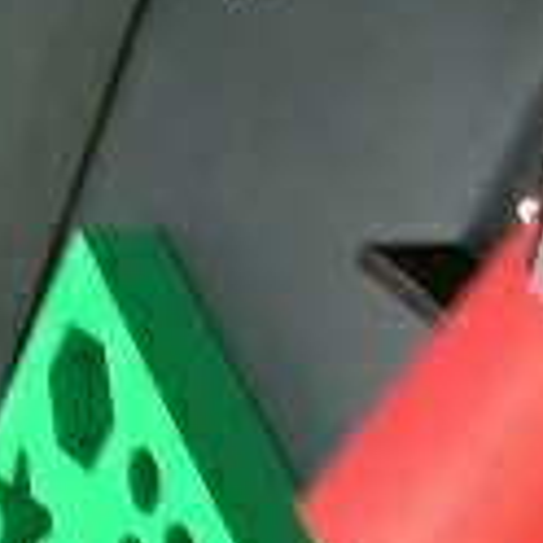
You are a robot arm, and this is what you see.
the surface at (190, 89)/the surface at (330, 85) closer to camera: The surface at (330, 85)
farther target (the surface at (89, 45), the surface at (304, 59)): The surface at (89, 45)
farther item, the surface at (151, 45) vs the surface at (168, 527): The surface at (151, 45)
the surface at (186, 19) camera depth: 365mm
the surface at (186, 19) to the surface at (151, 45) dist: 28mm
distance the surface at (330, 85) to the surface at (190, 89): 90mm
